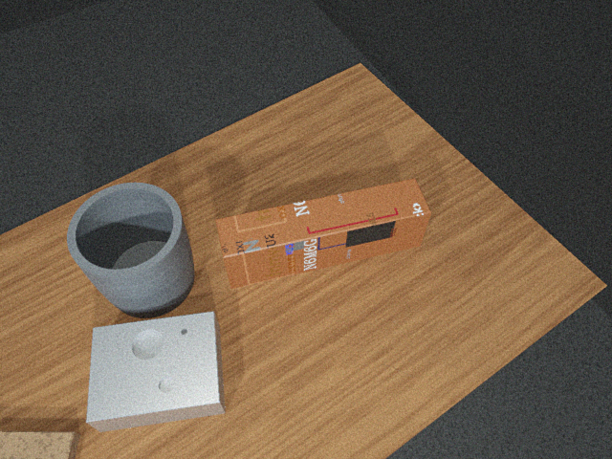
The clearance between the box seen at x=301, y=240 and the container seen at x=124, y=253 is 0.7 in.
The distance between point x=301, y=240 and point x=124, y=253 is 5.1 in.
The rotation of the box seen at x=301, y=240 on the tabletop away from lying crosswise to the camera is 14°.
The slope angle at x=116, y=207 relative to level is 89°.
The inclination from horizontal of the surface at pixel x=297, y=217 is 0°.
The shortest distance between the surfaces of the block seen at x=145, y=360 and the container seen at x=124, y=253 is 0.4 in.
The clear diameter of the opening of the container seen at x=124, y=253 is 2.3 in.
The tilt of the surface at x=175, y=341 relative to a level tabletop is 0°.
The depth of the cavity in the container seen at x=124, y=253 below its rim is 2.3 in.
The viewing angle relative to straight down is 33°.
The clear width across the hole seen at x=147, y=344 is 0.7 in.
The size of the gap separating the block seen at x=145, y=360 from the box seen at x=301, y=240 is 1.1 in.
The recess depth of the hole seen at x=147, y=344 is 0.2 in.
